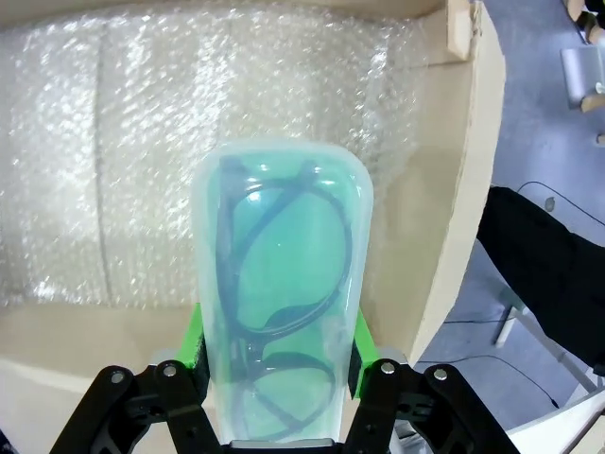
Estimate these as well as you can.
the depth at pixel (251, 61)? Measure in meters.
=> 0.213
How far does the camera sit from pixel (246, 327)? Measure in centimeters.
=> 11.3
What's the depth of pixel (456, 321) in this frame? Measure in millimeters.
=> 1568
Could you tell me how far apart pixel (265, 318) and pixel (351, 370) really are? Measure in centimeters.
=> 3.9
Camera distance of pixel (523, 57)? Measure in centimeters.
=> 109.1
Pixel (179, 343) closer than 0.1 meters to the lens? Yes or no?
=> no
